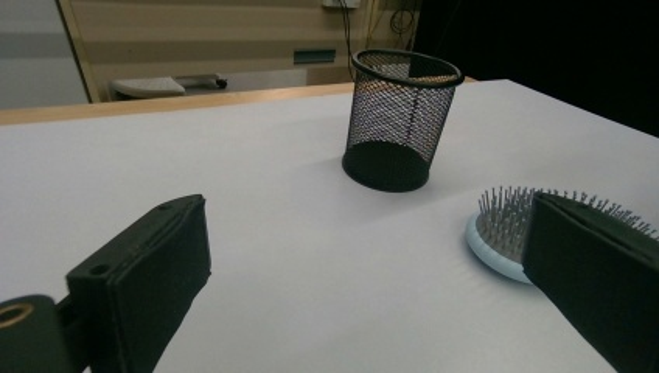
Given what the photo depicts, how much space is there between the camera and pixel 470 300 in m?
0.204

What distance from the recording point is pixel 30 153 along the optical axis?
286 millimetres

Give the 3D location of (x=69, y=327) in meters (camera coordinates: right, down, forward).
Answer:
(-0.042, 0.023, 0.054)

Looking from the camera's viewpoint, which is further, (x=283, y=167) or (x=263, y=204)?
(x=283, y=167)

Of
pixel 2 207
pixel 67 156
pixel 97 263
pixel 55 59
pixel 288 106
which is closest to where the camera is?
pixel 97 263

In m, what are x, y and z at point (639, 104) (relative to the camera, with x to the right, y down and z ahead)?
(0.955, -0.252, 1.034)

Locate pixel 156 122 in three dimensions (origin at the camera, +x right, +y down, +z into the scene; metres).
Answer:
(-0.184, -0.068, 0.355)

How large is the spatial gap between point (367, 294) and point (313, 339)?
4.4 cm

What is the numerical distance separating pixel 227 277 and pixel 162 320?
135 mm

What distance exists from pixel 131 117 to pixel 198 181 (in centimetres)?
14.9

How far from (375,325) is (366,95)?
0.164 m

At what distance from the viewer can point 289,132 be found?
0.366m

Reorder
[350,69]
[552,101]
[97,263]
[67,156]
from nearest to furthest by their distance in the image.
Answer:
1. [97,263]
2. [67,156]
3. [552,101]
4. [350,69]

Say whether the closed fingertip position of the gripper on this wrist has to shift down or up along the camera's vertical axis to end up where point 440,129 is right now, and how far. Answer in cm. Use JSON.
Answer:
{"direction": "up", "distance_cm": 5.4}

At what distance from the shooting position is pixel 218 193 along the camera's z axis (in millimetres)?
267

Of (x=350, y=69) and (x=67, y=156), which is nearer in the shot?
(x=67, y=156)

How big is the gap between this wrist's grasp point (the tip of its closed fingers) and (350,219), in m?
0.143

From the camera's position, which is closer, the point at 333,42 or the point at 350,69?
the point at 333,42

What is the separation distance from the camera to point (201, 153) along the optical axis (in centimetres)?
31.4

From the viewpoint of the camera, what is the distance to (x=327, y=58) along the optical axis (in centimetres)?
159.1

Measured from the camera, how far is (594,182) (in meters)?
0.342

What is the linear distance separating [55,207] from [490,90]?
0.600m

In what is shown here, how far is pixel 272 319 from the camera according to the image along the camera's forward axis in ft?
0.594

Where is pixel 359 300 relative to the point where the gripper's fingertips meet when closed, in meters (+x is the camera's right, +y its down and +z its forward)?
(0.008, 0.059, 0.083)

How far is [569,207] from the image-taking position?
0.080 m

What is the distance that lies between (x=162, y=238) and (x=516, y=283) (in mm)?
222

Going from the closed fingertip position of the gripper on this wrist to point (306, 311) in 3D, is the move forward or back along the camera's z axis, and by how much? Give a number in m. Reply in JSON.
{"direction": "forward", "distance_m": 0.073}
